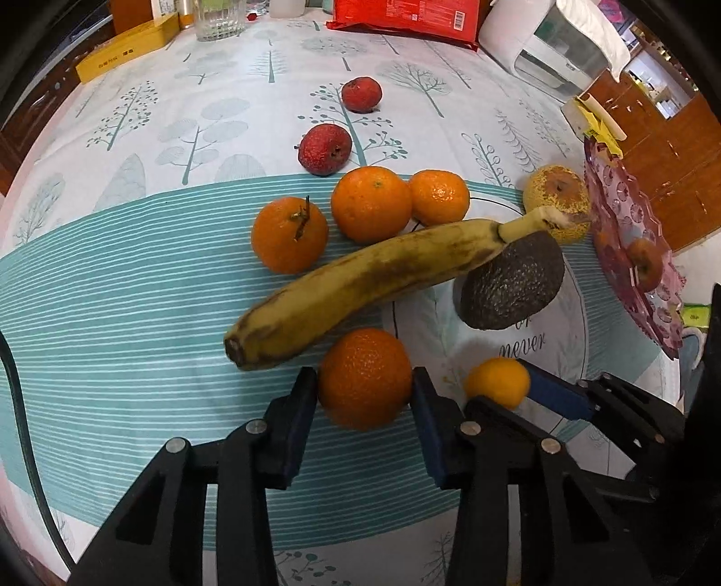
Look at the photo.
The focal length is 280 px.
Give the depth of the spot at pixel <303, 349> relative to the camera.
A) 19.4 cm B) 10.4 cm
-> B
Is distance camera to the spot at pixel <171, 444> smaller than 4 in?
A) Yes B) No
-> A
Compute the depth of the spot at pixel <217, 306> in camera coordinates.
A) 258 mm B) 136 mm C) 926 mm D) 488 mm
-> B
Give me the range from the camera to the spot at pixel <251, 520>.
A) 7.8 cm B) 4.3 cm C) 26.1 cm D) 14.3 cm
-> B
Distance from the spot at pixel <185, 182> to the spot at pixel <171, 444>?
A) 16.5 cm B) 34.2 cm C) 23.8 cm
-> A
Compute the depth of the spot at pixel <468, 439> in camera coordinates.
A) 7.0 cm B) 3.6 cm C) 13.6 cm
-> A
